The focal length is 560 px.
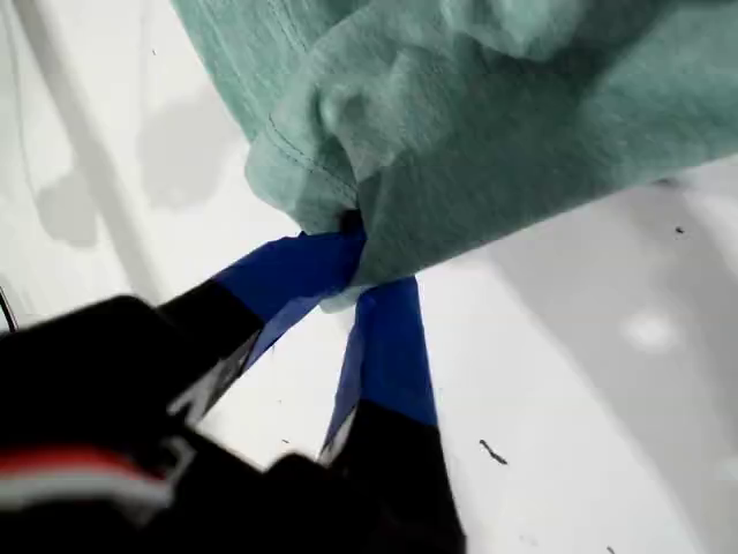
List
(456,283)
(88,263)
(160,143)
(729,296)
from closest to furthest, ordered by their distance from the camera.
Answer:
(729,296)
(456,283)
(160,143)
(88,263)

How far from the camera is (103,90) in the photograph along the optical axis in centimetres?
26.5

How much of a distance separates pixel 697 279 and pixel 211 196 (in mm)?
186

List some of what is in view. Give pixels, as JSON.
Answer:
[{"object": "t-shirt", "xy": [519, 115]}]

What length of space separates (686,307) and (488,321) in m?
0.057

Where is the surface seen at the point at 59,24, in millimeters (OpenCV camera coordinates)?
(-143, -119, 267)

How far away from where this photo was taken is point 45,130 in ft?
1.055

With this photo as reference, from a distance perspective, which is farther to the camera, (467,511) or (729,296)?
(467,511)

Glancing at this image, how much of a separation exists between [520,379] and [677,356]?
4.8cm

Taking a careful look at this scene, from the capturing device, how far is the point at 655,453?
0.161 m

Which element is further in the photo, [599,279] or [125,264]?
[125,264]

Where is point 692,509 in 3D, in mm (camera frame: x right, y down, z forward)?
(92, 65, 161)

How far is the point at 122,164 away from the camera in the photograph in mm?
283

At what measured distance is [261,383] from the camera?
288 mm

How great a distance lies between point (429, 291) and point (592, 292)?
54mm

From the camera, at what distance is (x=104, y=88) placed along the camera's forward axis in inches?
10.38

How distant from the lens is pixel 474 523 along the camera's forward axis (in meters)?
0.224

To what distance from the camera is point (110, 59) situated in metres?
0.251
